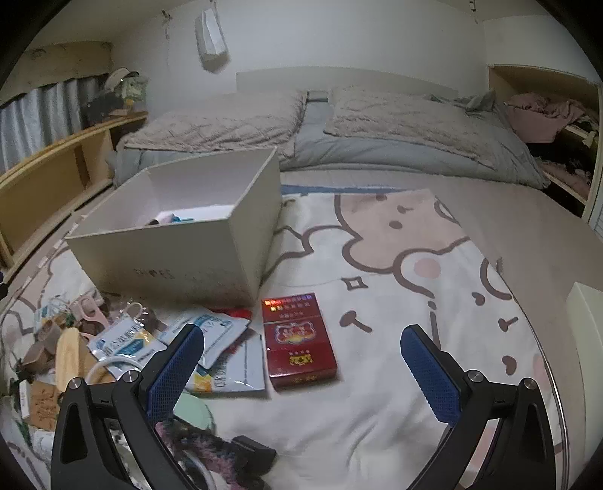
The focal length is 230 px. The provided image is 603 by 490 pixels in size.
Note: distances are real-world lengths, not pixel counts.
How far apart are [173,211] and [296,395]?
1.554ft

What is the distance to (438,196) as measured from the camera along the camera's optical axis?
1.653 feet

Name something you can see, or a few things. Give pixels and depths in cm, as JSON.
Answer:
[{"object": "cartoon blanket", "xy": [396, 264], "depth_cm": 29.7}, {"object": "red pack", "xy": [298, 341], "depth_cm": 19.0}]

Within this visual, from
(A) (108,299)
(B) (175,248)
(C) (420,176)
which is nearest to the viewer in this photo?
(B) (175,248)

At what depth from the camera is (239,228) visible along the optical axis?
8.22 inches

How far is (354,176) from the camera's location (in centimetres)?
63.9

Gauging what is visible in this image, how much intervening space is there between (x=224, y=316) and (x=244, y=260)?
64 mm

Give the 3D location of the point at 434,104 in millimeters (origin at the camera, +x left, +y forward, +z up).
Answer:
(-568, 719, 670)

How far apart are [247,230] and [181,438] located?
199 mm

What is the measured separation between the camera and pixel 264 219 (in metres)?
0.30

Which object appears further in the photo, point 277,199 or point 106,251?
point 277,199

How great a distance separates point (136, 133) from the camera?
2.138ft

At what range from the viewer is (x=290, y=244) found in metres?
0.34

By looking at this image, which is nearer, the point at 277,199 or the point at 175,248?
the point at 175,248

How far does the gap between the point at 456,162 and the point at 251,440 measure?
2.935 ft

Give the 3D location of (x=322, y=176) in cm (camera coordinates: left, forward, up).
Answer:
(-5.8, 65.7, 24.6)

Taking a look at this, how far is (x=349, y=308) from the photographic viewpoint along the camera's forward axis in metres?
0.24

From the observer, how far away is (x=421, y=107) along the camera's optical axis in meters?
0.68
